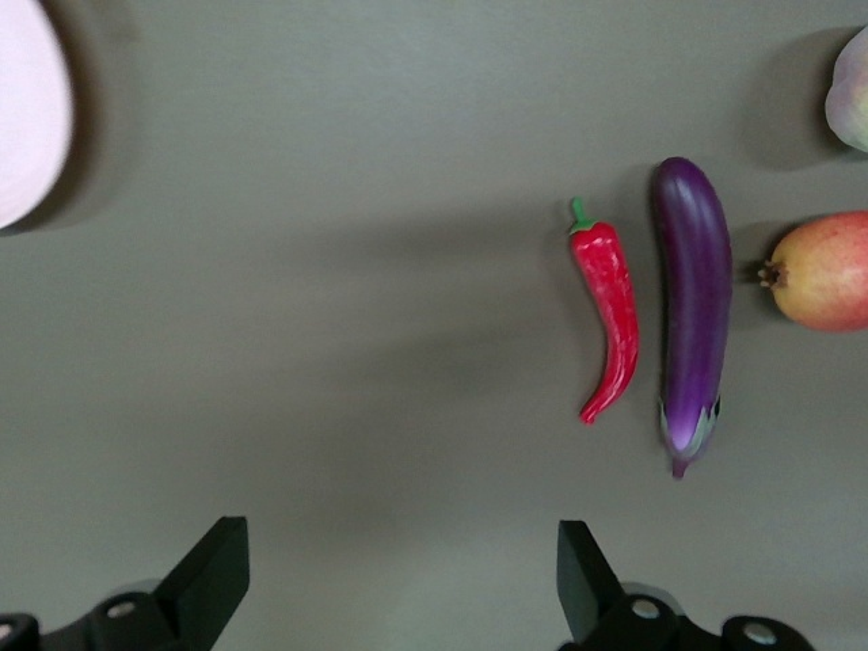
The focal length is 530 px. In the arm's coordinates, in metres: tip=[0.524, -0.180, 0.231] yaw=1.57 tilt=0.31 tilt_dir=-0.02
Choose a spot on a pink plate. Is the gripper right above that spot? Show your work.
Pink plate: pixel (34, 75)
Spot straight below the gripper: (424, 292)
Gap right in the image: about -0.230 m
Gap up in the image: about 0.148 m
Image right, in the arm's axes = (cos(yaw), sin(yaw)) = (cos(1.57), sin(1.57)) = (0.001, 1.000)
Image up, in the arm's axes = (-sin(yaw), cos(yaw)) = (-1.000, 0.001)
Move = gap right * image right + gap up * image up = -0.230 * (0.001, 1.000) + 0.148 * (-1.000, 0.001) = (-0.148, -0.230) m
New position = tip + move = (0.524, -0.180) + (-0.148, -0.230) = (0.376, -0.410) m
Length of the move = sqrt((-0.148)^2 + (-0.230)^2) = 0.274 m
Lined up (within 0.02 m)? 0.274 >= 0.02, so no
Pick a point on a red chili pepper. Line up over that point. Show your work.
Red chili pepper: pixel (594, 243)
Spot straight below the gripper: (424, 292)
Gap right in the image: about 0.116 m
Gap up in the image: about 0.037 m
Image right, in the arm's axes = (cos(yaw), sin(yaw)) = (cos(1.57), sin(1.57)) = (0.001, 1.000)
Image up, in the arm's axes = (-sin(yaw), cos(yaw)) = (-1.000, 0.001)
Move = gap right * image right + gap up * image up = 0.116 * (0.001, 1.000) + 0.037 * (-1.000, 0.001) = (-0.037, 0.116) m
New position = tip + move = (0.524, -0.180) + (-0.037, 0.116) = (0.487, -0.064) m
Length of the move = sqrt((-0.037)^2 + 0.116^2) = 0.122 m
Lined up before moving (within 0.02 m)? 0.122 >= 0.02, so no
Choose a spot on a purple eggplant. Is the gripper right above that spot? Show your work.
Purple eggplant: pixel (688, 210)
Spot straight below the gripper: (424, 292)
Gap right in the image: about 0.169 m
Gap up in the image: about 0.060 m
Image right, in the arm's axes = (cos(yaw), sin(yaw)) = (cos(1.57), sin(1.57)) = (0.001, 1.000)
Image up, in the arm's axes = (-sin(yaw), cos(yaw)) = (-1.000, 0.001)
Move = gap right * image right + gap up * image up = 0.169 * (0.001, 1.000) + 0.060 * (-1.000, 0.001) = (-0.060, 0.169) m
New position = tip + move = (0.524, -0.180) + (-0.060, 0.169) = (0.464, -0.011) m
Length of the move = sqrt((-0.060)^2 + 0.169^2) = 0.179 m
Lined up (within 0.02 m)? 0.179 >= 0.02, so no
